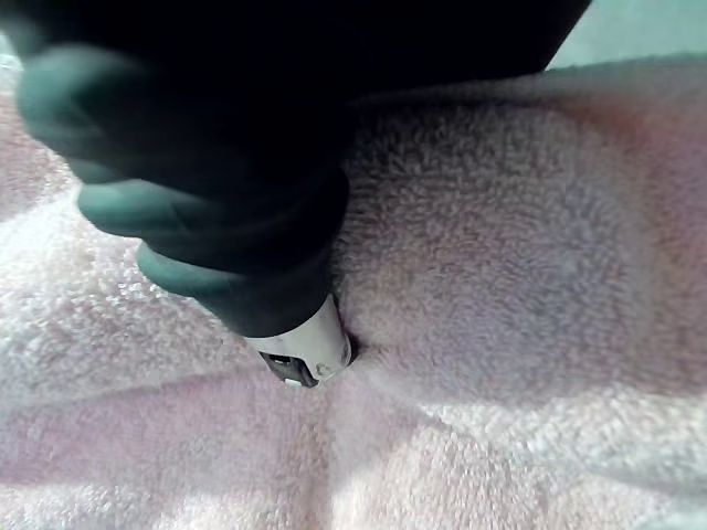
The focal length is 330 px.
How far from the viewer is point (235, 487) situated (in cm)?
11.4

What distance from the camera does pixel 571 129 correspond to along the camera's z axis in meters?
0.10

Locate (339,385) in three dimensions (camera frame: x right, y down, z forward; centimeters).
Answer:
(-0.1, 3.7, 11.2)

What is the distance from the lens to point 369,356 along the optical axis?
3.88 inches

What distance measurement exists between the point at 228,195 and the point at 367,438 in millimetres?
89

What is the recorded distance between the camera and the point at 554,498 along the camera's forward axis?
10.8 centimetres

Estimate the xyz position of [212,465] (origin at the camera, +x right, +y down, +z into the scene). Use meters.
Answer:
(-0.045, 0.064, 0.113)

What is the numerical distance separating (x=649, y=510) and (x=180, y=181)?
17.2 cm

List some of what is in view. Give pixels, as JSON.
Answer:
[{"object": "pink towel", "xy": [497, 220]}]

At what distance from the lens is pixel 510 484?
0.349 feet

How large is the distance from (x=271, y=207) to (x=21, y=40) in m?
0.04

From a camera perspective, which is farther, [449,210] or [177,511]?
[177,511]

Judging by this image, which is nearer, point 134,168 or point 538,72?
point 134,168

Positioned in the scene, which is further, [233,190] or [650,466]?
[650,466]

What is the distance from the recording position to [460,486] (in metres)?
0.11

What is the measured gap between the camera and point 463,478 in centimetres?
10.6

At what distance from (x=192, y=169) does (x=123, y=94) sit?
0.01 m

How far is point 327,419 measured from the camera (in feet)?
0.37
